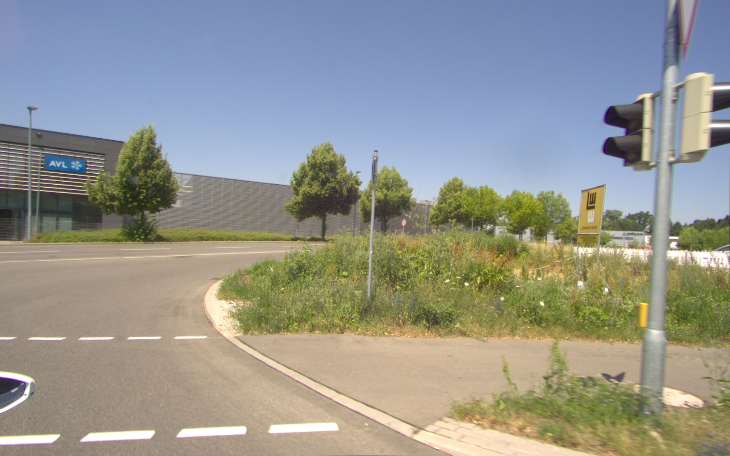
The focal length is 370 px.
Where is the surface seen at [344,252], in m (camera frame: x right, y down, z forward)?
(-0.70, 0.57, 12.65)

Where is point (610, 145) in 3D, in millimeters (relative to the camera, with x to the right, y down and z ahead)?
(2204, -776, 3355)

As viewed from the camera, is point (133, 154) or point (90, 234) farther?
point (90, 234)

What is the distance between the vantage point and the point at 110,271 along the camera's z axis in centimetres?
1438

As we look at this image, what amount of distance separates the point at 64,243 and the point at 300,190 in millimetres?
20868

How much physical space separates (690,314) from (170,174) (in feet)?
100

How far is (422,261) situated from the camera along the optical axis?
10.5 metres

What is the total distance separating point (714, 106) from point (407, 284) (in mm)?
7411

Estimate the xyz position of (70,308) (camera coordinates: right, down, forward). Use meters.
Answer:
(-6.32, 1.52, 8.00)

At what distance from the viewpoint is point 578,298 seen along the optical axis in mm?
7320

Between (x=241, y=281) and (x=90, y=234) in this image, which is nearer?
(x=241, y=281)

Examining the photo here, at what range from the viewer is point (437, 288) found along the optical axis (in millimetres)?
8476

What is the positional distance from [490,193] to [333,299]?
48216 mm

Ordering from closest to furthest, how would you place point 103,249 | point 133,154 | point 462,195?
point 103,249 < point 133,154 < point 462,195

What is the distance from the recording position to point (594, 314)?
7.18m

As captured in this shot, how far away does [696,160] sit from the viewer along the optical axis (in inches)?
111

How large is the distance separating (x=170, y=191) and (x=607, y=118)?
3078 cm

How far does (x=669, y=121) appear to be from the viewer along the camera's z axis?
303 cm

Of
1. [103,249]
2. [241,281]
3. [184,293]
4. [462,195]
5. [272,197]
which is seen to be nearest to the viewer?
[184,293]

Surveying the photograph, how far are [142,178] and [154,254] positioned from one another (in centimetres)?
949

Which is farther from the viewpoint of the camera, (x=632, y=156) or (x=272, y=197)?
(x=272, y=197)

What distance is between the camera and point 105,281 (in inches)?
471

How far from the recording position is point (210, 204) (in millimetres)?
49697
